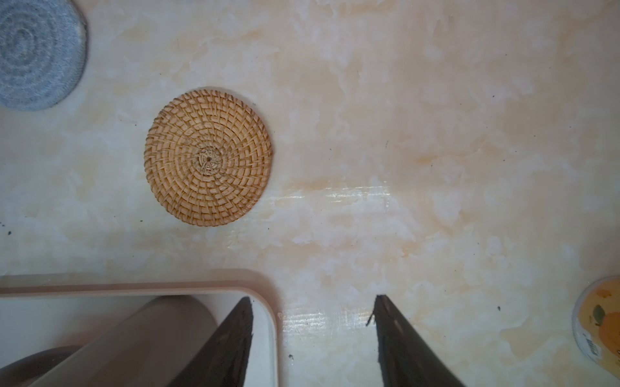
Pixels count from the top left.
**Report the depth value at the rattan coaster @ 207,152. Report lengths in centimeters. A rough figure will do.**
Around 18 cm.

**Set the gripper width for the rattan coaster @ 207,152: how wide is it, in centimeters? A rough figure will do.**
Something like 11 cm.

